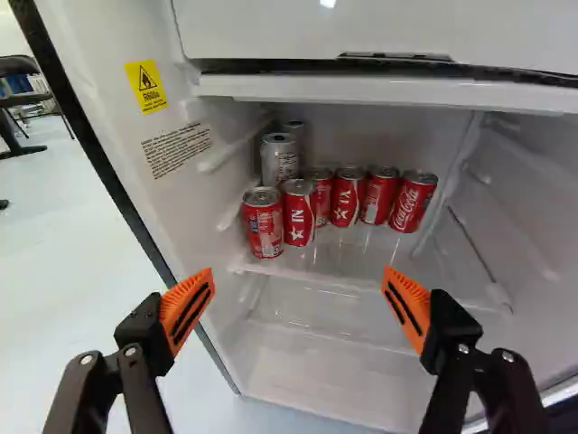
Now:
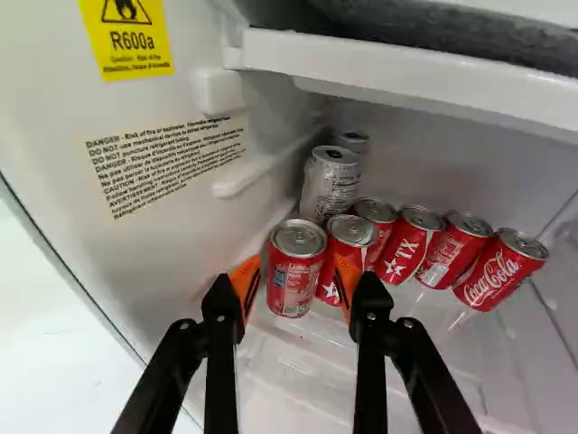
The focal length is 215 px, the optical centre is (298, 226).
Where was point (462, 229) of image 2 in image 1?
[379, 175]
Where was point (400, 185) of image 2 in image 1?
[342, 155]
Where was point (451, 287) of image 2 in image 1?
[386, 221]
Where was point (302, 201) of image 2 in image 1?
[264, 174]
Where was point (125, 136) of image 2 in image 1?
[154, 138]
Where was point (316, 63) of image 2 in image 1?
[239, 89]
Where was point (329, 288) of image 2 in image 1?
[292, 233]
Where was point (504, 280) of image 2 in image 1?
[412, 205]
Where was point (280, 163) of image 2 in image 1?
[242, 147]
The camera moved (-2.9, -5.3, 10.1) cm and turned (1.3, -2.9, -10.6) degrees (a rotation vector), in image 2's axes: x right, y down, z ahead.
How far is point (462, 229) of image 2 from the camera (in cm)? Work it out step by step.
Same point in image 1: (379, 175)
Lens distortion: small
Without the rotation = (379, 175) rotated by (-1.3, 2.9, 10.6) degrees = (399, 196)
Shift in x = 399 - 462 = -63 px
Pixels from centre = 399 - 298 = 101 px
Depth = (focal length * move right - pixels from centre * move ahead) / shift = (215 * (-2.9) - 101 * 10.1) / (-63) = (-623.5 - 1020.1) / (-63) = -1643.6 / (-63) = 26.1 cm
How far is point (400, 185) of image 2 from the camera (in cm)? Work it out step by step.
Same point in image 1: (342, 155)
Lens distortion: small
Without the rotation = (342, 155) rotated by (-1.3, 2.9, 10.6) degrees = (365, 170)
Shift in x = 365 - 400 = -35 px
Pixels from centre = 365 - 298 = 67 px
Depth = (focal length * move right - pixels from centre * move ahead) / shift = (215 * (-2.9) - 67 * 10.1) / (-35) = (-623.5 - 676.7) / (-35) = -1300.2 / (-35) = 37.1 cm
